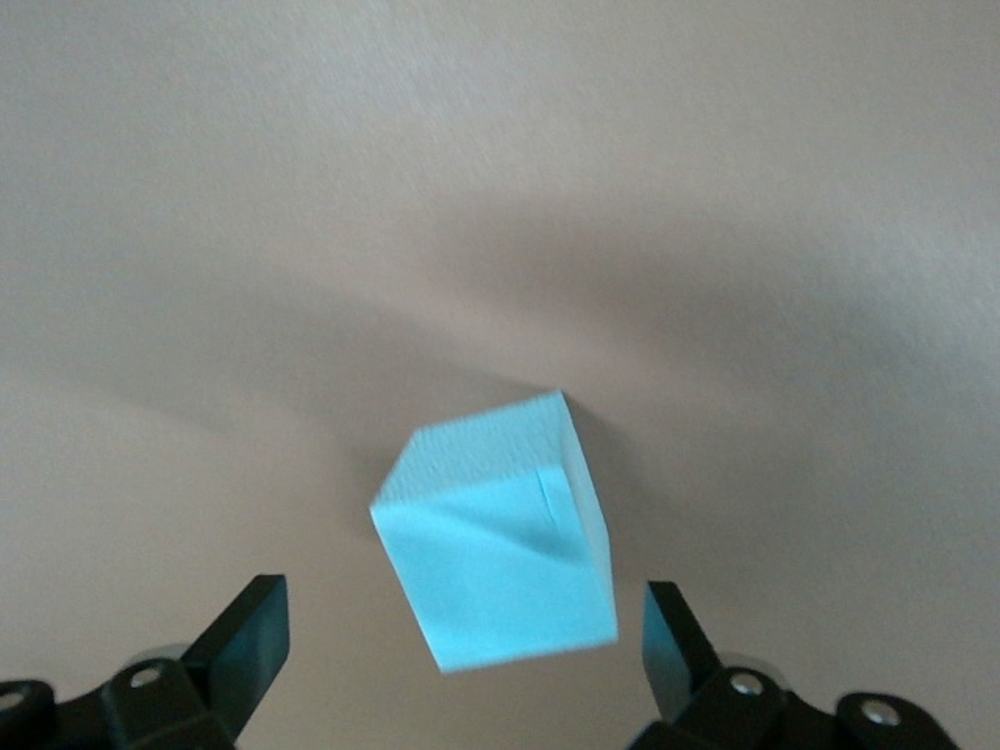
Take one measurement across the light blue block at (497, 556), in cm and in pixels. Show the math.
Physical size ≈ 8.3 cm
Opposite edges: (461, 419), (525, 657)
Size in the image = √((525 - 461)² + (657 - 419)²) = 246 px
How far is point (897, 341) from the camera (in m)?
0.206
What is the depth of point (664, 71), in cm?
18.6
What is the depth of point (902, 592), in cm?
23.6
